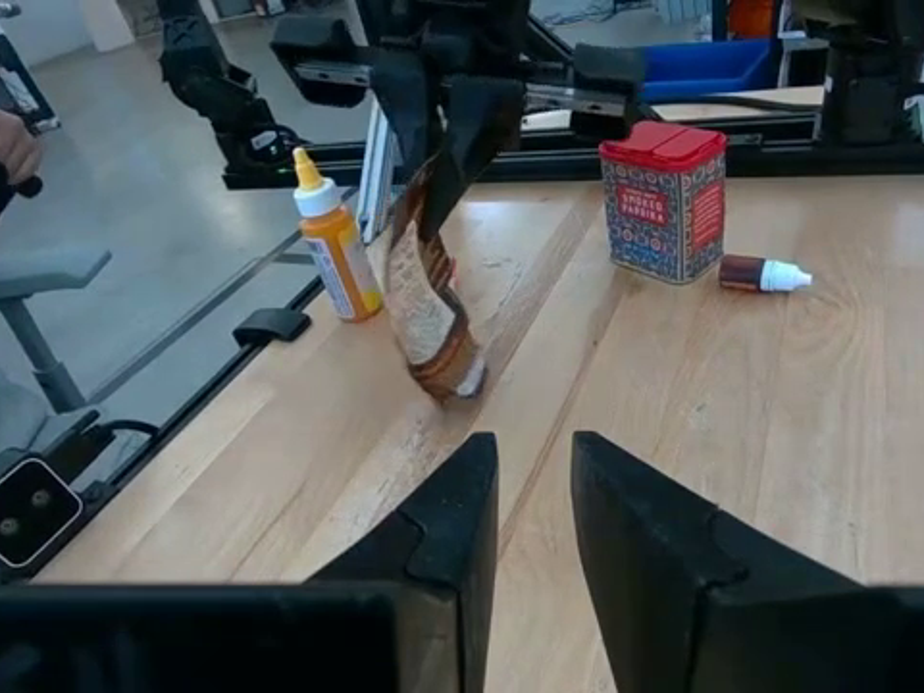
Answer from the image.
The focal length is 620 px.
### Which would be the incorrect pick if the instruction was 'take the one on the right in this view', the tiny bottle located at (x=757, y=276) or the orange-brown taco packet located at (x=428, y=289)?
the orange-brown taco packet

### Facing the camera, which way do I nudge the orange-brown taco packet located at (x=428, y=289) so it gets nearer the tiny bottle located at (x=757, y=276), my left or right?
left

